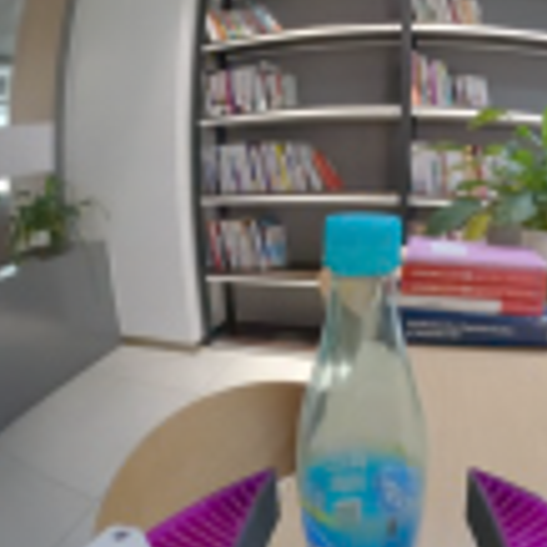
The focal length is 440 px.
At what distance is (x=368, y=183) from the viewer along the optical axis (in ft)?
7.153

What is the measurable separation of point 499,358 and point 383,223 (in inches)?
17.62

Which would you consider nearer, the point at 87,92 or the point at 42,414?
the point at 42,414

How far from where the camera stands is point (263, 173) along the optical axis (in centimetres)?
222.5

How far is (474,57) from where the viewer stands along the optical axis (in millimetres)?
1839

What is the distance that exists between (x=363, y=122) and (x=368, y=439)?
2159 millimetres

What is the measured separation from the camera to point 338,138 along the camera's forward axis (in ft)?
7.149

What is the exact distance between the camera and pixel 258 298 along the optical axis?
8.775ft

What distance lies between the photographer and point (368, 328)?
0.530 feet

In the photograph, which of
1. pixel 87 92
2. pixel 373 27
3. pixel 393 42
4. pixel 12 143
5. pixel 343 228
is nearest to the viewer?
pixel 343 228

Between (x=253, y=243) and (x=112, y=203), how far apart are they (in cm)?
86.3

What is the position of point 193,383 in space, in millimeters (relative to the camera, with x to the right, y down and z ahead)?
(-405, 522, 2067)

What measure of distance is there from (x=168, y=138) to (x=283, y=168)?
627mm

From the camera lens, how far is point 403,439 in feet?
0.528

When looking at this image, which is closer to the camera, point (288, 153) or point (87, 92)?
point (288, 153)

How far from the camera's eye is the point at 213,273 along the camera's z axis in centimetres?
236.9

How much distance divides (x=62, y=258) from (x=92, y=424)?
2.914ft

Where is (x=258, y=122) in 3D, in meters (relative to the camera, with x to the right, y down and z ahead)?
(-0.108, -0.819, 2.308)

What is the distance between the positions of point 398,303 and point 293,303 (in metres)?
2.028

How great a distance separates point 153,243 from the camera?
234.0 centimetres

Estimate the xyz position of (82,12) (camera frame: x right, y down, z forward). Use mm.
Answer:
(-1323, -1650, 2205)

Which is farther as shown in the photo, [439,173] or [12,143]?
[12,143]

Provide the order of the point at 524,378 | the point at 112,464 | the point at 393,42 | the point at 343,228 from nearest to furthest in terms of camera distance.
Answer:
1. the point at 343,228
2. the point at 524,378
3. the point at 112,464
4. the point at 393,42
